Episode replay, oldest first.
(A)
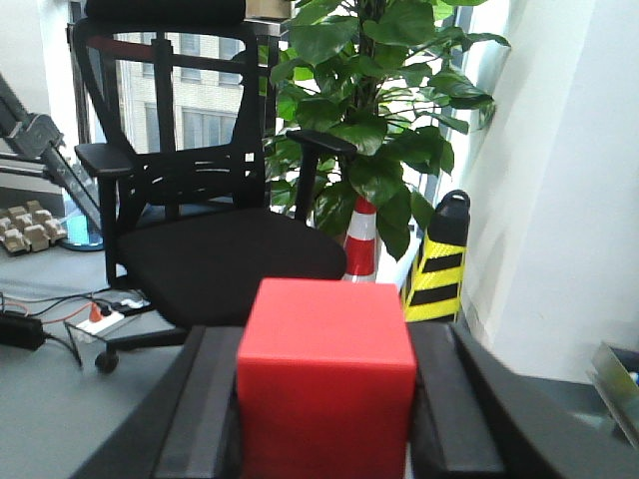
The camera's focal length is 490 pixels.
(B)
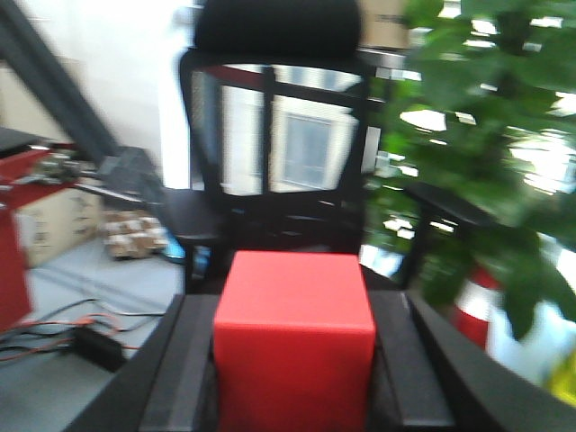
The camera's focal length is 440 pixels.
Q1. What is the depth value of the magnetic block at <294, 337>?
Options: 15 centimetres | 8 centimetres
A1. 8 centimetres

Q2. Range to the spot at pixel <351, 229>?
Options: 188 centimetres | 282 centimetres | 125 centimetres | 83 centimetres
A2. 125 centimetres

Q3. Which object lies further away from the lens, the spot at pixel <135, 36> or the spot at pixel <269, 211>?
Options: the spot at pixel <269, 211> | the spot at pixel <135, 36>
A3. the spot at pixel <135, 36>

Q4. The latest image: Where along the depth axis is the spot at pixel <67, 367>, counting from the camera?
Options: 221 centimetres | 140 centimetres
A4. 140 centimetres

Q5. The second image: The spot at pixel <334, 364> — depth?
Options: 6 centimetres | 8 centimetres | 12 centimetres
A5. 8 centimetres

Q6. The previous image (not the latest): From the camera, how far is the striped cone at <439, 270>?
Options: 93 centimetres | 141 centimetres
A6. 141 centimetres

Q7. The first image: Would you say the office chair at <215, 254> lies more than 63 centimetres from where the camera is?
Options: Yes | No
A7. Yes

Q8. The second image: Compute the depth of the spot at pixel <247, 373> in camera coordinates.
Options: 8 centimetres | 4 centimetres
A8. 8 centimetres

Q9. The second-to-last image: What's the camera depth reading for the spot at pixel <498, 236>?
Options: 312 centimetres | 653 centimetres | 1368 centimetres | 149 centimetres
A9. 149 centimetres

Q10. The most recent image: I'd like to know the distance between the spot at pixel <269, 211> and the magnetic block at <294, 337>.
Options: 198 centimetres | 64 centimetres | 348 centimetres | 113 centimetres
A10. 113 centimetres

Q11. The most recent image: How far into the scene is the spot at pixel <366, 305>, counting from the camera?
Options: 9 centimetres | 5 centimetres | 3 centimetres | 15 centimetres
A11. 9 centimetres

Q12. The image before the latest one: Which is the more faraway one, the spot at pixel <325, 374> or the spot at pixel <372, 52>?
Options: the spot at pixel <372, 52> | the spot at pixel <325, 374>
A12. the spot at pixel <372, 52>

